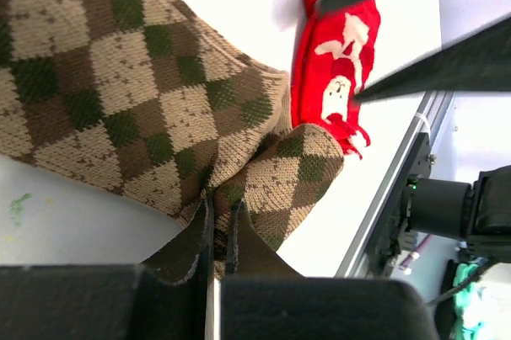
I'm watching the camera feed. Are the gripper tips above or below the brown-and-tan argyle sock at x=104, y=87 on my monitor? Below.
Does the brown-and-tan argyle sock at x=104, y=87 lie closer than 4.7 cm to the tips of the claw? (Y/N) N.
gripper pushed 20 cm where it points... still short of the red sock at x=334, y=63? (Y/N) N.
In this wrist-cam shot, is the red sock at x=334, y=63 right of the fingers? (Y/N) Y.
